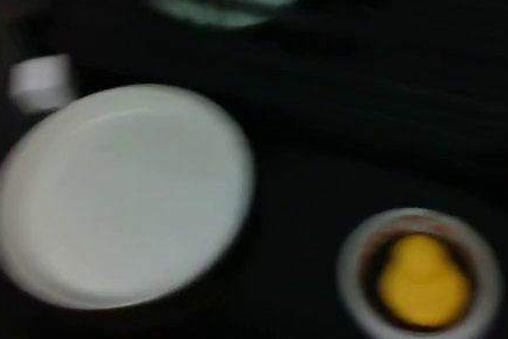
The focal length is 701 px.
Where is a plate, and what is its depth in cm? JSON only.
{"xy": [122, 193], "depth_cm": 52.6}
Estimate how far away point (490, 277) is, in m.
0.426
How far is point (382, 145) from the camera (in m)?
0.511
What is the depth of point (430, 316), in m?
0.424
